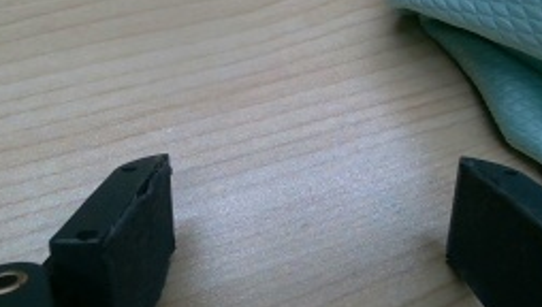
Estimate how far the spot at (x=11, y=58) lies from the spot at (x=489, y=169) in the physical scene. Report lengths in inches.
Approx. 5.1 inches

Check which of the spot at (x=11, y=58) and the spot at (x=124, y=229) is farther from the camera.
The spot at (x=11, y=58)

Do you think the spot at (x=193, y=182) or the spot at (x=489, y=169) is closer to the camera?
The spot at (x=489, y=169)

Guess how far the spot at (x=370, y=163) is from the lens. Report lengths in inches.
Approx. 4.7 inches

